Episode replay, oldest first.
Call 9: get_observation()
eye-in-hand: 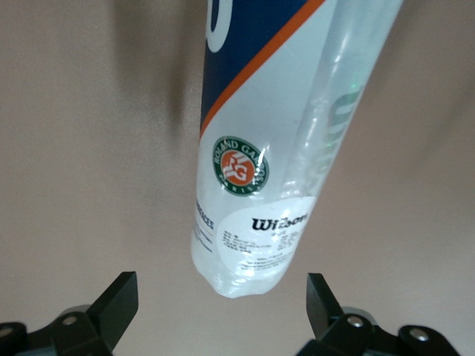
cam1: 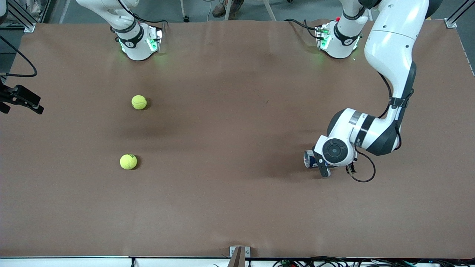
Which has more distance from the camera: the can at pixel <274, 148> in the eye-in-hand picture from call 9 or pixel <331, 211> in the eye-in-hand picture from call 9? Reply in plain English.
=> As for pixel <331, 211> in the eye-in-hand picture from call 9 and the can at pixel <274, 148> in the eye-in-hand picture from call 9, the farther away is pixel <331, 211> in the eye-in-hand picture from call 9.
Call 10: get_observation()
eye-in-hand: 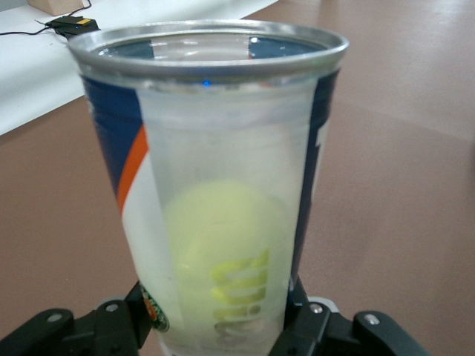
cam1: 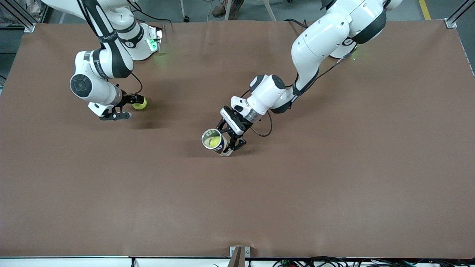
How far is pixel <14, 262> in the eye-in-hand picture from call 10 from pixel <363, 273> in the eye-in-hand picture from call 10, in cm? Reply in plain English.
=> Measured point to point, pixel <14, 262> in the eye-in-hand picture from call 10 and pixel <363, 273> in the eye-in-hand picture from call 10 are 31.4 cm apart.
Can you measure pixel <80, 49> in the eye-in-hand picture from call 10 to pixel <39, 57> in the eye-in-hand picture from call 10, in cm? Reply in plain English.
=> Pixel <80, 49> in the eye-in-hand picture from call 10 and pixel <39, 57> in the eye-in-hand picture from call 10 sit about 68.3 cm from each other.
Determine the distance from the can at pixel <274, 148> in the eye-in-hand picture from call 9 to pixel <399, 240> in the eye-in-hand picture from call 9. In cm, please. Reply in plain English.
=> Taking depth into account, the can at pixel <274, 148> in the eye-in-hand picture from call 9 and pixel <399, 240> in the eye-in-hand picture from call 9 are 23.3 cm apart.
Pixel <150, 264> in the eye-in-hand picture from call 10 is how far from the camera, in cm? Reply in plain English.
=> The distance from the camera to pixel <150, 264> in the eye-in-hand picture from call 10 is 10.0 cm.
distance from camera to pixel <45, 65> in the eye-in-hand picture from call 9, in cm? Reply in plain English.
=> The camera sees pixel <45, 65> in the eye-in-hand picture from call 9 at a depth of 16.4 cm.
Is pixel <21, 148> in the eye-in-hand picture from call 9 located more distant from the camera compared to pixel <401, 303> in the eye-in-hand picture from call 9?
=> no
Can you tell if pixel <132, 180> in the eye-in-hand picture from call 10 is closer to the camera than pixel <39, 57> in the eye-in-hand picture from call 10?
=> yes
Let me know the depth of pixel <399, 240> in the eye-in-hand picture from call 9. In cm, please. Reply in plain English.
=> From the lens, pixel <399, 240> in the eye-in-hand picture from call 9 is about 28.6 cm away.
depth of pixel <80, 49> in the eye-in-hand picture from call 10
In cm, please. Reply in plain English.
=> Measured from the camera, pixel <80, 49> in the eye-in-hand picture from call 10 is 7.4 cm away.
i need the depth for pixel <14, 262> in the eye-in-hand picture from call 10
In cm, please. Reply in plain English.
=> The image puts pixel <14, 262> in the eye-in-hand picture from call 10 at a depth of 26.3 cm.
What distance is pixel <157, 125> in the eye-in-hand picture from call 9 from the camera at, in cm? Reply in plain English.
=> The depth at pixel <157, 125> in the eye-in-hand picture from call 9 is 19.2 cm.
